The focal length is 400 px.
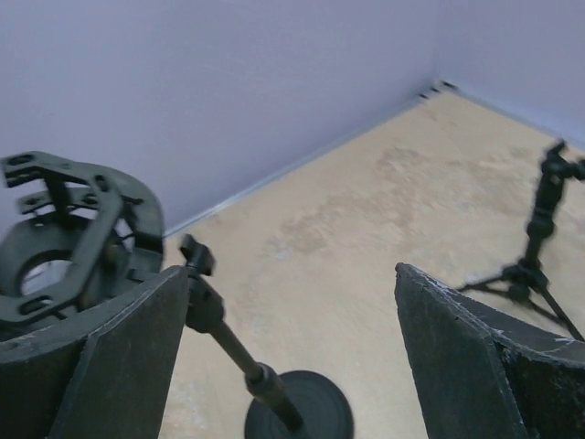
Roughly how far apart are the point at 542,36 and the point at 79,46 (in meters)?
0.647

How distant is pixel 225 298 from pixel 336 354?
0.572 ft

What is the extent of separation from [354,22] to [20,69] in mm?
502

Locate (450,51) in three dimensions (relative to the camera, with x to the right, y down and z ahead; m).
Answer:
(0.299, -0.318, 0.751)

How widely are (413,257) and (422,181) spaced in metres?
0.147

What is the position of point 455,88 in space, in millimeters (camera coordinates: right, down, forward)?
(320, -257, 776)

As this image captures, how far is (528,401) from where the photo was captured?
6.4 centimetres

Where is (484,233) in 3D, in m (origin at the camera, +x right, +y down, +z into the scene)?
(0.248, 0.018, 0.509)

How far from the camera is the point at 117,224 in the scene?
186mm

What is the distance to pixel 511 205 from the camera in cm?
53.0

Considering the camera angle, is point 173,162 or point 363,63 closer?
point 173,162

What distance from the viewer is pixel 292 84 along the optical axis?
683 millimetres

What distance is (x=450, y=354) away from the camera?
9.1 centimetres

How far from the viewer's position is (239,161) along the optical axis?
71.6 cm

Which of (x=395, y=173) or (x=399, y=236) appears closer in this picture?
(x=399, y=236)

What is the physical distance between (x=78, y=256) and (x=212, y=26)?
19.87 inches

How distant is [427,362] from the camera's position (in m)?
0.105

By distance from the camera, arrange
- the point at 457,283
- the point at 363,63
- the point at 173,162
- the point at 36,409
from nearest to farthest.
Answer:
the point at 36,409, the point at 457,283, the point at 173,162, the point at 363,63

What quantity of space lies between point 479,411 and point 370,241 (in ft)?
1.552

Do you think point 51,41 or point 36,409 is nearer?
point 36,409

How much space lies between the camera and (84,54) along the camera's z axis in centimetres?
52.1

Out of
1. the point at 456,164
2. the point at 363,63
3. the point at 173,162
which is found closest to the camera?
the point at 456,164

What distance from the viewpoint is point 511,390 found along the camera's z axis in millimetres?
69
